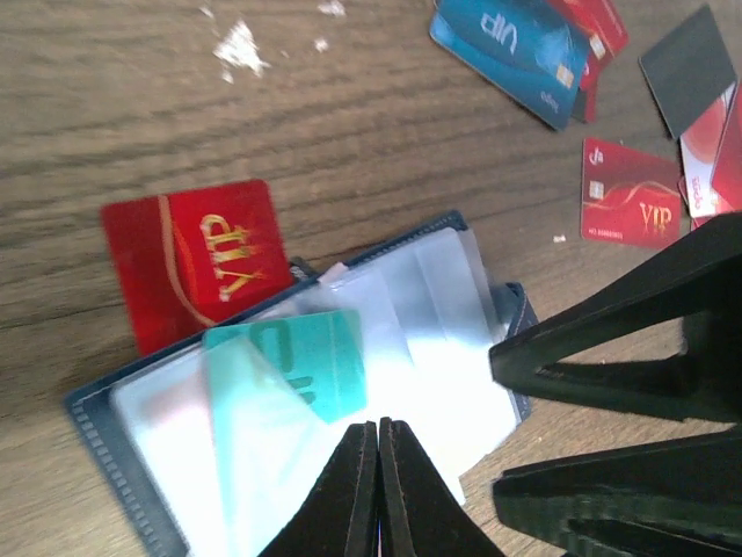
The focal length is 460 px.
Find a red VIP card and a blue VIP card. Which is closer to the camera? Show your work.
Red VIP card: at (198, 261), depth ≈ 15.2 cm
Blue VIP card: at (510, 41), depth ≈ 21.1 cm
Depths: 15.2 < 21.1
Answer: red VIP card
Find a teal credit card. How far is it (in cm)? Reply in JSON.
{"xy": [304, 362], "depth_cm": 15.4}
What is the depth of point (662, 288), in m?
0.116
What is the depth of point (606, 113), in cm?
24.5
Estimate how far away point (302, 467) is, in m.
0.154
